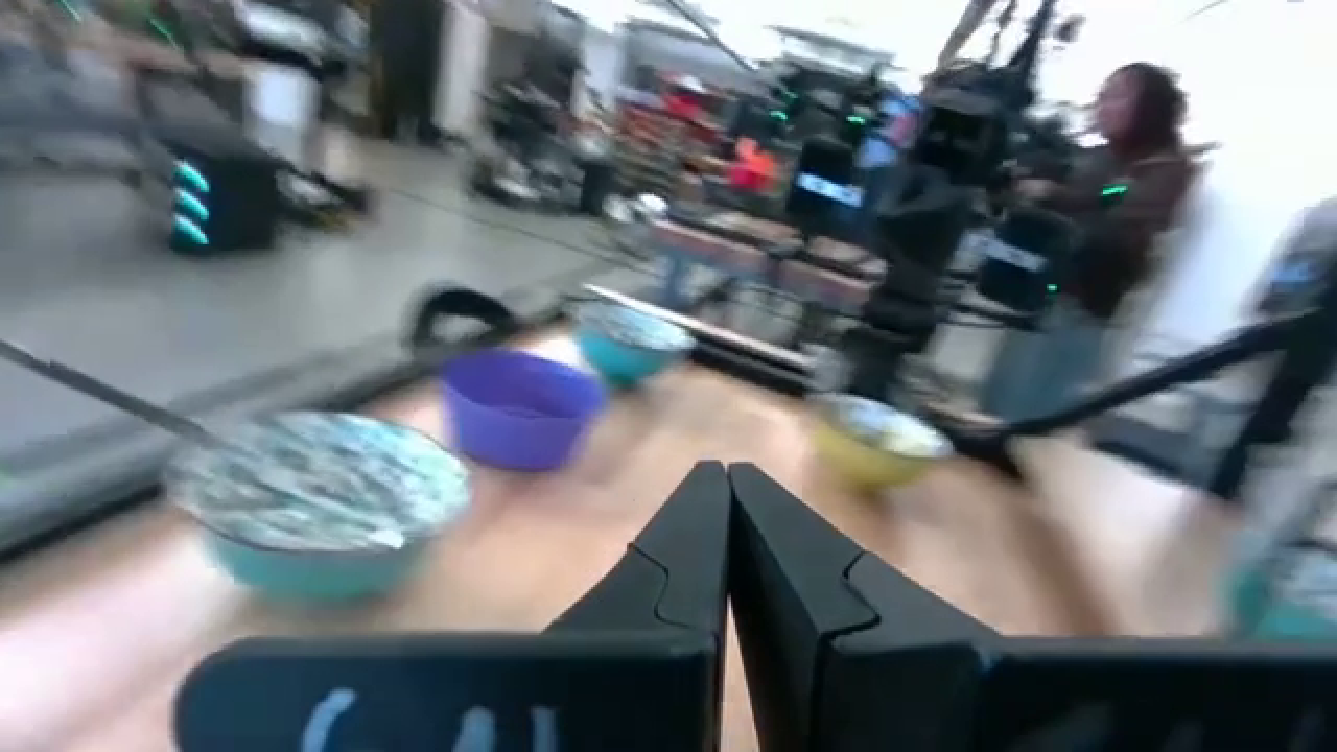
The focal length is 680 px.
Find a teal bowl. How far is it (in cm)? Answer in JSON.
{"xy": [652, 351], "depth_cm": 62.7}
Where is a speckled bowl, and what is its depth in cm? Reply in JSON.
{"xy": [322, 494], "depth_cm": 35.6}
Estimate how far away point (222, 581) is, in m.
0.30
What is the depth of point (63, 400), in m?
1.88
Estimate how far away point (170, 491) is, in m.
0.34
